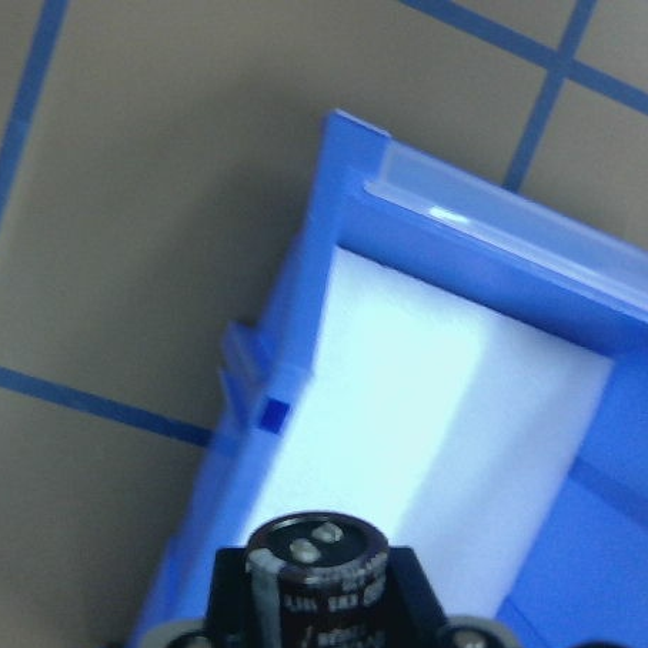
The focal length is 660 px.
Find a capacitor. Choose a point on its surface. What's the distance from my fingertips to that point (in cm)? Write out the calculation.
Where the fingertips would meet: at (314, 586), depth ~ 16.0 cm
Capacitor: at (316, 564), depth ~ 12.5 cm
Ahead = object depth - fingertip depth = 12.5 - 16.0 = -3.5 cm
Right of the fingertips ~ -0.2 cm
Down from the fingertips ~ -1.7 cm
Straight-line distance = sqrt(ahead**2 + right**2 + down**2) = sqrt((-3.5)**2 + (-0.2)**2 + (-1.7)**2) = 3.9 cm
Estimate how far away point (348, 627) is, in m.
0.122
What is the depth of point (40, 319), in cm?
32.1
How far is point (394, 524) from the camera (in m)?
0.363
